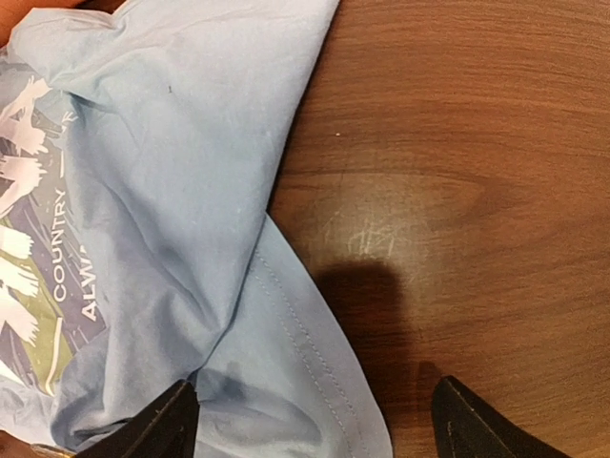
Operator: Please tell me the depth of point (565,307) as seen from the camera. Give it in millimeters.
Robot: 112 millimeters.
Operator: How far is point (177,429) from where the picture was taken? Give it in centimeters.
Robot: 7.4 centimeters.
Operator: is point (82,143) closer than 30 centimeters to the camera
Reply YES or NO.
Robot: YES.
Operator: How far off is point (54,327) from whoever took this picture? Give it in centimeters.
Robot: 14.9 centimeters.
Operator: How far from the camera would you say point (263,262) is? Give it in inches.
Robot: 5.3 inches.
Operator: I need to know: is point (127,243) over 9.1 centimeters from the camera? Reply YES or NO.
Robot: YES.
